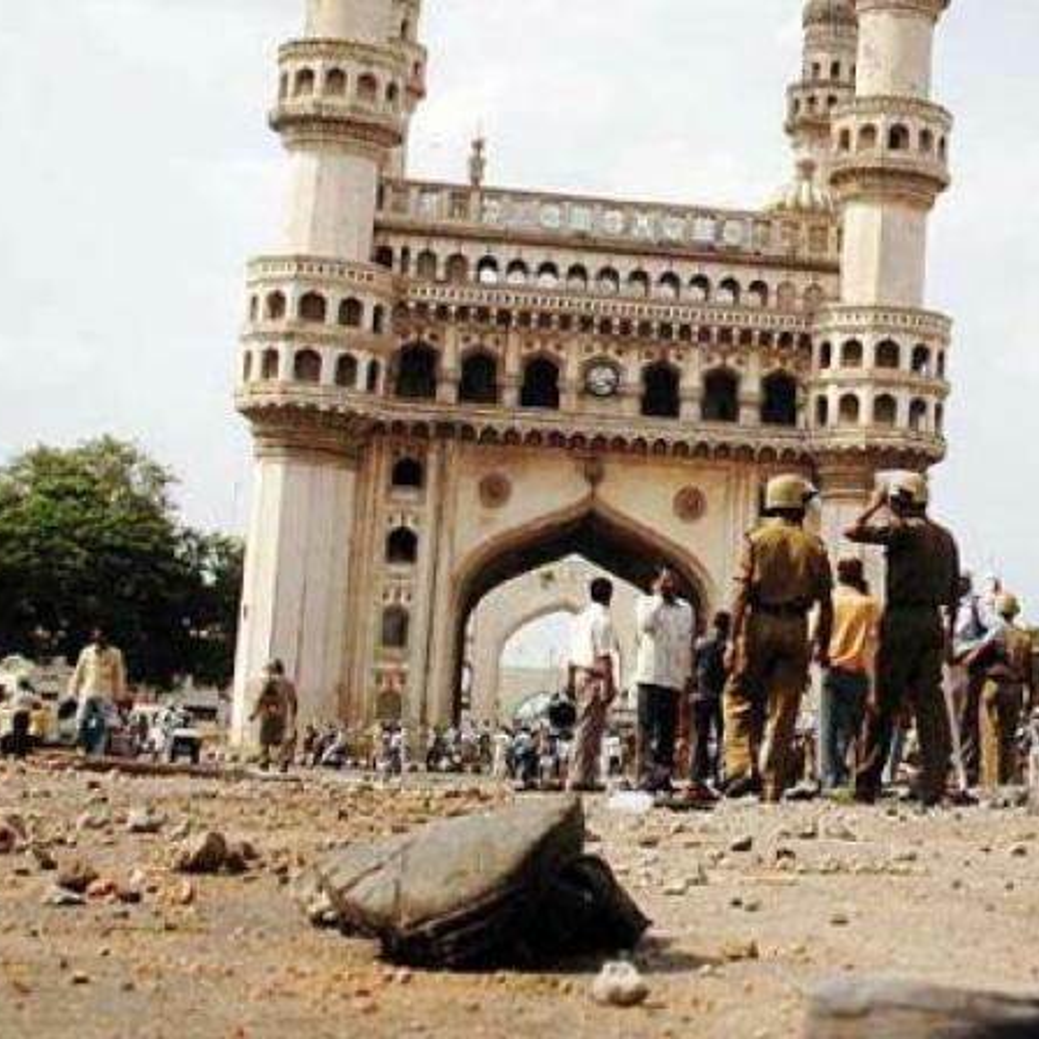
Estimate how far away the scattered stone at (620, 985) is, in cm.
449.6
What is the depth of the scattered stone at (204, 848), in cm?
738.3
